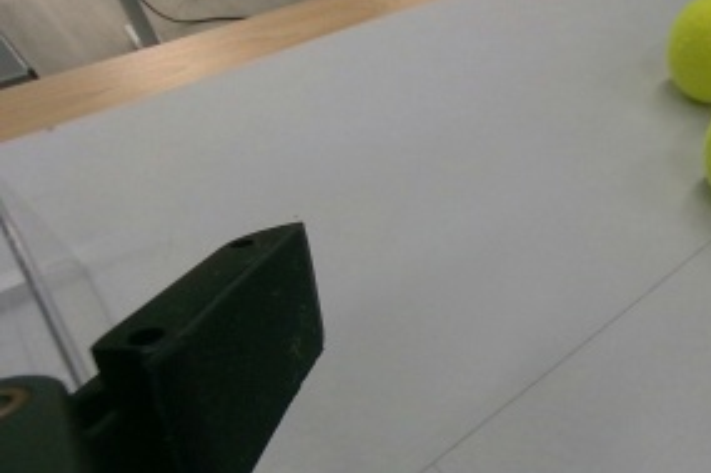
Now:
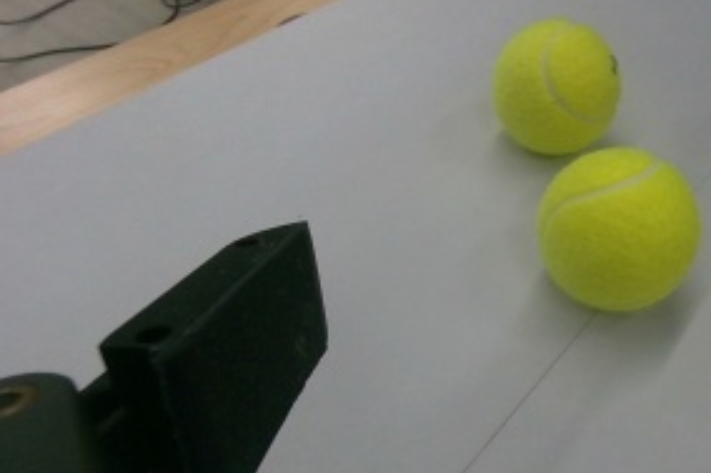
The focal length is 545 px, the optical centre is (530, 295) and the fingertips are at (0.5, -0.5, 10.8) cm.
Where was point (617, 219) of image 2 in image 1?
out of view
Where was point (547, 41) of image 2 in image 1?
out of view
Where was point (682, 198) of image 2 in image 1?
out of view
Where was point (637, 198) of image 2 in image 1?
out of view
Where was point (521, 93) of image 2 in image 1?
[698, 42]
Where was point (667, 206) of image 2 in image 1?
out of view
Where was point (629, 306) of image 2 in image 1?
out of view
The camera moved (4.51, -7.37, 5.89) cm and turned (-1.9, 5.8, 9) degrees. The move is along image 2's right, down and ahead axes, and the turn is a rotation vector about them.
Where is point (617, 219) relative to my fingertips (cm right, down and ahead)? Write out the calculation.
Match in image 1: out of view, so can't triangulate
Depth ≈ 19.6 cm
Right of the camera = (x − centre x) × depth / focal length = (617 − 530) × 19.6 / 545 = 3.1 cm
Down from the camera = (y − centre y) × depth / focal length = (219 − 295) × 19.6 / 545 = -2.7 cm
Offset = (right, down, depth) − fingertips = (3.1, -2.7, 19.6) − (0.5, -0.5, 10.8) = (2.6, -2.2, 8.8) cm
Would the fingertips close on that exact spot? no
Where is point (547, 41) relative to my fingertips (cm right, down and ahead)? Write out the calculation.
Match in image 1: out of view, so can't triangulate
Depth ≈ 25.7 cm
Right of the camera = (x − centre x) × depth / focal length = (547 − 530) × 25.7 / 545 = 0.8 cm
Down from the camera = (y − centre y) × depth / focal length = (41 − 295) × 25.7 / 545 = -12.0 cm
Offset = (right, down, depth) − fingertips = (0.8, -12.0, 25.7) − (0.5, -0.5, 10.8) = (0.3, -11.5, 14.9) cm
Would the fingertips close on that exact spot? no
